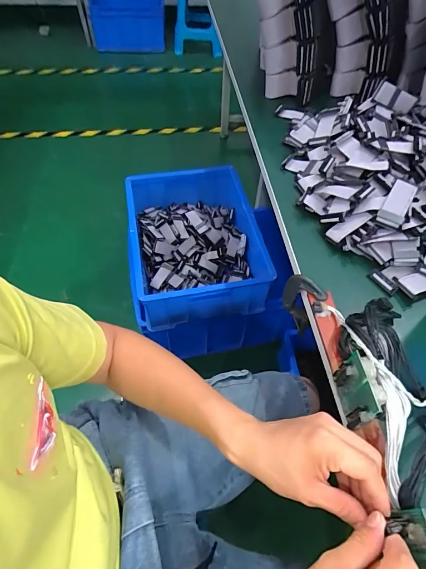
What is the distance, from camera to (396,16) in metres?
0.699

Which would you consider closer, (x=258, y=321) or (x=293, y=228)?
(x=293, y=228)

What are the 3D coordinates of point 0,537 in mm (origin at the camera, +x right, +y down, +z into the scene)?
(-136, 162, 220)

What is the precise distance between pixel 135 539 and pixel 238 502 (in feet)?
2.206

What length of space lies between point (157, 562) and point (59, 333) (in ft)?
0.912

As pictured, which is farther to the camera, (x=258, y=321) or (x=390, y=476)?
(x=258, y=321)

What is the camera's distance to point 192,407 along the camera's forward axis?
38.5 centimetres

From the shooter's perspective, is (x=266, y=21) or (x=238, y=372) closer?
(x=238, y=372)

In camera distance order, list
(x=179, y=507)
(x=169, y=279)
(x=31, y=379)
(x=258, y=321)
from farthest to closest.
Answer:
(x=258, y=321) > (x=169, y=279) > (x=179, y=507) > (x=31, y=379)

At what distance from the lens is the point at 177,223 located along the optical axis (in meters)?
1.068

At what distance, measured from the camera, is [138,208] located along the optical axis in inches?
48.18

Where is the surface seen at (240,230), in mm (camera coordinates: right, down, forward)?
(88, -174, 1101)

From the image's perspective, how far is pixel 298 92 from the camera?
80.9cm

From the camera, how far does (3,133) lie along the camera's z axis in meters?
2.189

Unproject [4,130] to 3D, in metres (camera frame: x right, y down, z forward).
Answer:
(-1.339, -0.986, 2.204)

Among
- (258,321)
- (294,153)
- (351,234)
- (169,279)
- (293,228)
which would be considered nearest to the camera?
(351,234)

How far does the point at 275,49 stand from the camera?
79.5cm

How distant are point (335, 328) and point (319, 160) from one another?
1.131 ft

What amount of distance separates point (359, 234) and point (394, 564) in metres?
0.403

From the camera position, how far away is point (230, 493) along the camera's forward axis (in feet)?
1.832

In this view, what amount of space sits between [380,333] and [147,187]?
0.938 meters

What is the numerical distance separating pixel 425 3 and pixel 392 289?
0.631 meters

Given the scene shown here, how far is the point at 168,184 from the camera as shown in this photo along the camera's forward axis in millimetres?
1154
